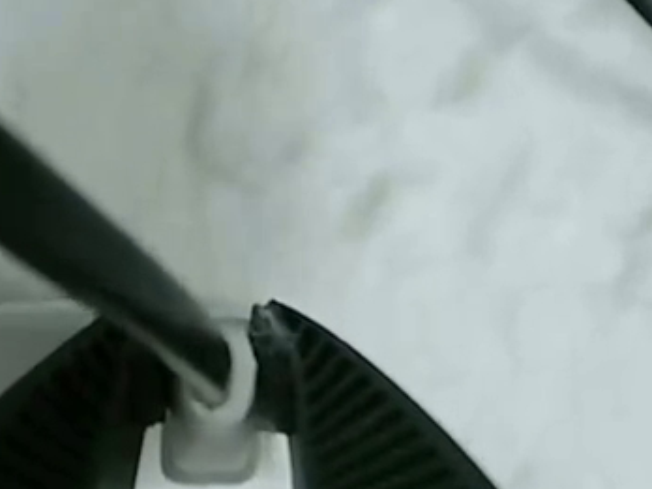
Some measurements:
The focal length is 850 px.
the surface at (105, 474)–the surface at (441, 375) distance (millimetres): 60
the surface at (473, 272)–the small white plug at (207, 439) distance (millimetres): 48
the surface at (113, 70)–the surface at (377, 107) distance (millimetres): 41
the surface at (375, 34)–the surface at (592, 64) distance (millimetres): 33
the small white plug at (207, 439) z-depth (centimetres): 11.8
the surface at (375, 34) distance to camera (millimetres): 130
